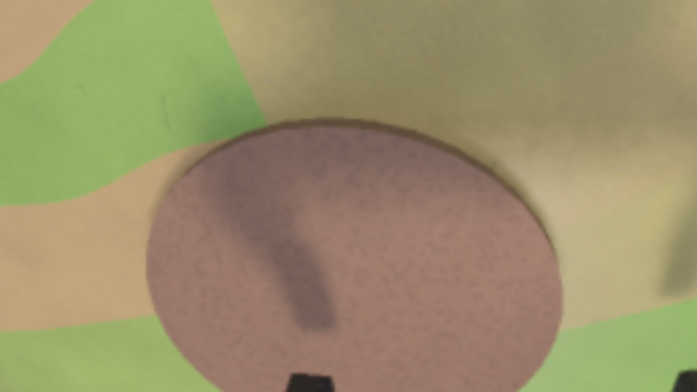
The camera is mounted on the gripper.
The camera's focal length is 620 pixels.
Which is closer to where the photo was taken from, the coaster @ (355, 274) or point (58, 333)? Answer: The coaster @ (355, 274)
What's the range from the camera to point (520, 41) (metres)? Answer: 0.106m
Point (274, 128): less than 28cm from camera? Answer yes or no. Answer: Yes
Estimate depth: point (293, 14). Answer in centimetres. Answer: 10.9cm
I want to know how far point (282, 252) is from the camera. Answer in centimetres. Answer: 13.4cm
